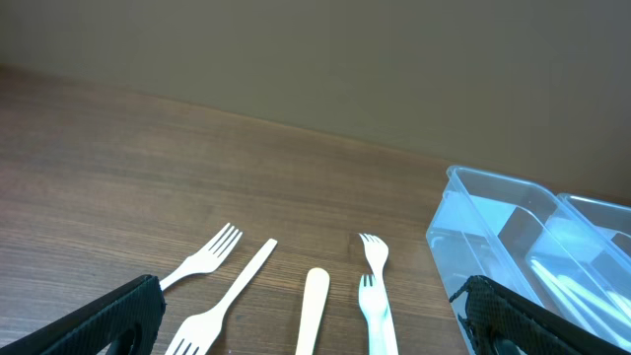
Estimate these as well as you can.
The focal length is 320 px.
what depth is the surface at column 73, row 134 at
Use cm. Roughly 42.1 cm from the viewpoint.
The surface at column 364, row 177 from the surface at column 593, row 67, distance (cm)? Best guess: 44.0 cm.
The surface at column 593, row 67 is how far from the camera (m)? Approximately 0.540 m.
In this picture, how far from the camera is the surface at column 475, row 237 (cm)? Maybe 30.9 cm.
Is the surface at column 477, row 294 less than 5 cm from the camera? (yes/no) No
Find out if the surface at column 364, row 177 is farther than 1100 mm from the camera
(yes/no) No
